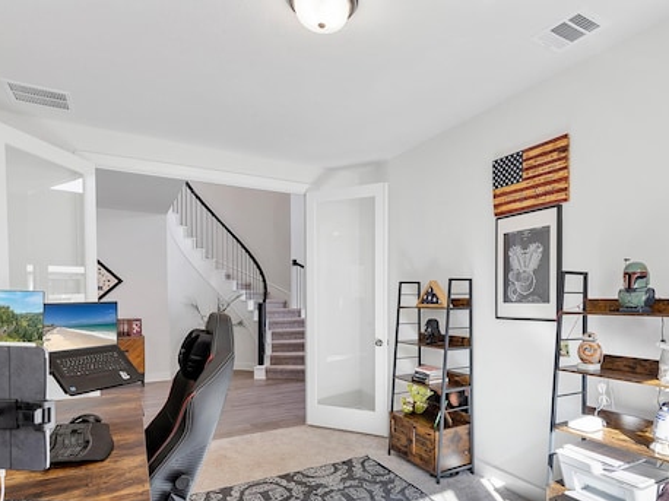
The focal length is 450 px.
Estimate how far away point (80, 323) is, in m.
2.10
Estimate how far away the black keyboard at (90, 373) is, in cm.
189.3
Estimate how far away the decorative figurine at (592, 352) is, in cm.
211.7
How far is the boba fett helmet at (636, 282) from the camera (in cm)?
185.6
